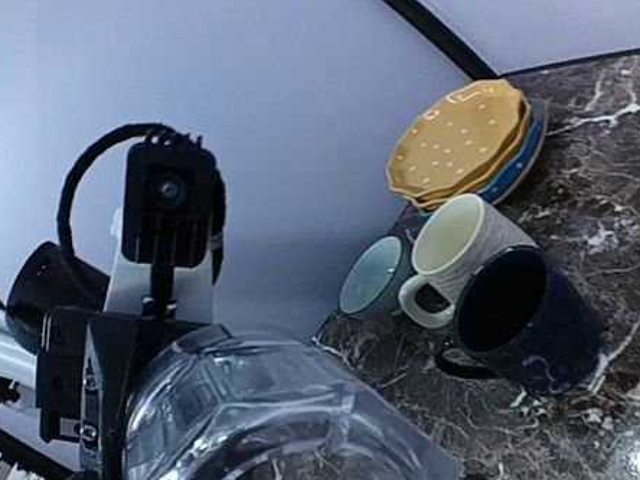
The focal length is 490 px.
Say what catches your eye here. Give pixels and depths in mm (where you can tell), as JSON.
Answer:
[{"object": "dark navy mug", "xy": [522, 317]}, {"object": "cream mug", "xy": [464, 254], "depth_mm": 405}, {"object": "blue plate", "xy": [529, 156], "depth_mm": 493}, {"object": "pale greenish bowl", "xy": [376, 278]}]

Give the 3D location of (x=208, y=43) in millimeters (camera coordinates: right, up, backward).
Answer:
(-166, 300, -701)

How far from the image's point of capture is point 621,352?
306 millimetres

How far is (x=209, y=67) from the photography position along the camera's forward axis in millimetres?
707

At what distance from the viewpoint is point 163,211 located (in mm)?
191

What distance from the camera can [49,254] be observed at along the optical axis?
0.864 ft

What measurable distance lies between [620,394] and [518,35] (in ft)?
1.806

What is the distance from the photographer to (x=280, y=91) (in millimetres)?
741

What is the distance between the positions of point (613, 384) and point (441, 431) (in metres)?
0.168

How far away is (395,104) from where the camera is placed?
2.596 ft

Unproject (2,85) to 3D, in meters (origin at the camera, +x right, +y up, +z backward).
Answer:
(-0.483, 0.243, -0.624)

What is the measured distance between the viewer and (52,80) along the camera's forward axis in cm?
64.6

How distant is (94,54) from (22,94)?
0.129 meters

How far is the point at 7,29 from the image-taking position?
0.611 metres

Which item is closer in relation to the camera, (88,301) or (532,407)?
(88,301)

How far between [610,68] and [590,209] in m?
0.211

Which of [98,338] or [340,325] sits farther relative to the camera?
[340,325]

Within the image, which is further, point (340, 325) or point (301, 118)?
point (301, 118)
